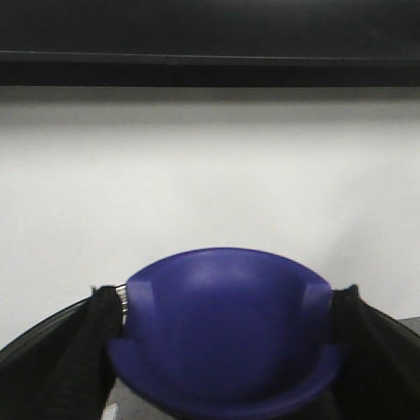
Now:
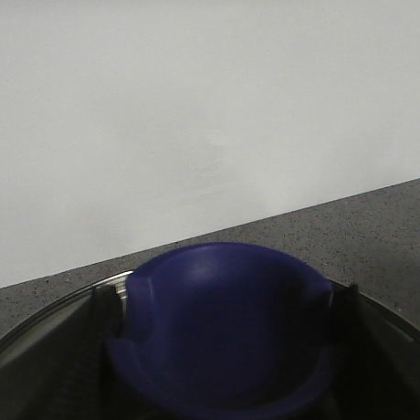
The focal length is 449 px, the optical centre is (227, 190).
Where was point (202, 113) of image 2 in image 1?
[338, 234]
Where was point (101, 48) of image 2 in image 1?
[275, 187]
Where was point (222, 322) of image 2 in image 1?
moved
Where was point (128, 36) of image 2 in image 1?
[295, 178]
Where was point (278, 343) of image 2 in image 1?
moved
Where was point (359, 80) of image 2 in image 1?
out of view
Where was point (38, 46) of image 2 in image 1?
[236, 184]
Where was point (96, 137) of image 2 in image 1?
[260, 247]
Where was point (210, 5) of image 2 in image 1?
[355, 158]
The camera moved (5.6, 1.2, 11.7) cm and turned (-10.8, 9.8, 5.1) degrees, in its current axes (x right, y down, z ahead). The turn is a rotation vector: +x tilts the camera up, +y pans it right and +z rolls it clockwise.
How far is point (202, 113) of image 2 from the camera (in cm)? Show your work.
In image 1: (338, 234)
Lens distortion: small
With the camera's turn undone = (338, 234) rotated by (10.8, -9.8, -5.1) degrees = (259, 143)
Disparity in x = 259 - 202 = 57 px
Pixels from centre = 259 - 227 = 32 px
Depth = (focal length * move right - pixels from centre * move ahead) / disparity = (449 * 5.6 - 32 * 11.7) / 57 = (2514.4 - 374.4) / 57 = 2140 / 57 = 37.5 cm
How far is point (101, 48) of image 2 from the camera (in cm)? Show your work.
In image 1: (275, 187)
Lens distortion: small
With the camera's turn undone = (275, 187) rotated by (10.8, -9.8, -5.1) degrees = (194, 100)
Disparity in x = 194 - 101 = 93 px
Pixels from centre = 194 - 227 = -33 px
Depth = (focal length * move right - pixels from centre * move ahead) / disparity = (449 * 5.6 - (-33) * 11.7) / 93 = (2514.4 - (-386.1)) / 93 = 2900.5 / 93 = 31.2 cm
